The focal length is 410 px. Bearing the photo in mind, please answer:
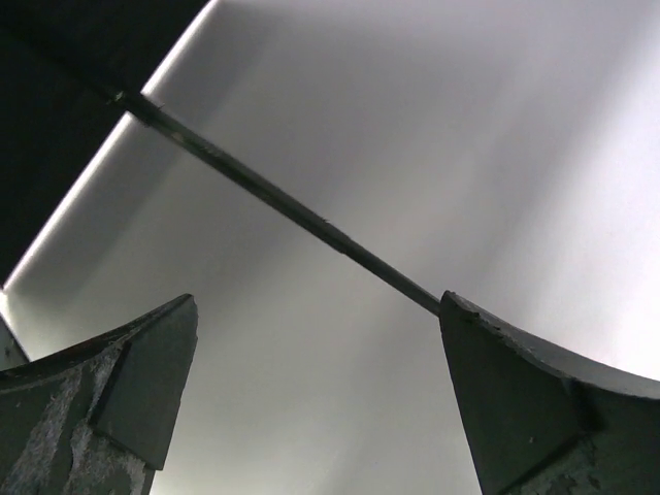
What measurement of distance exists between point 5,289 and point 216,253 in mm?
297

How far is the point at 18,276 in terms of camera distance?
47.4cm

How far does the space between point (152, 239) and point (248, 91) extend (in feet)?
0.617

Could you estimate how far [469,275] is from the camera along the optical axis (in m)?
0.292

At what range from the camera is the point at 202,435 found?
1.073ft

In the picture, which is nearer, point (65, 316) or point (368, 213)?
point (368, 213)

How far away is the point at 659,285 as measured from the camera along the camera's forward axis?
9.79 inches

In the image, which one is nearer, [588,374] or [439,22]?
[588,374]

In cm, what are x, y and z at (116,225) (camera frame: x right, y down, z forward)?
(-23.5, -2.8, 44.2)

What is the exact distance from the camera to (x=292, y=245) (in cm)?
35.3

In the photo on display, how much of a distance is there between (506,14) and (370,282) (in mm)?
264

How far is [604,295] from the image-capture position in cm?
25.7

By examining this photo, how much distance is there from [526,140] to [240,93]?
0.960 feet

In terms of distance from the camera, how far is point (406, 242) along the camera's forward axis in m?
0.316

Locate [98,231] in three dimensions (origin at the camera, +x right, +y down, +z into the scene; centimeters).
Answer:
(-25.9, -2.2, 44.9)

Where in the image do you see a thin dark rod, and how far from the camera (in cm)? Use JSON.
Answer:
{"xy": [278, 201], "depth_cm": 37.3}

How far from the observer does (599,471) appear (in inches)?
2.58

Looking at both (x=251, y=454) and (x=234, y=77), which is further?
(x=234, y=77)
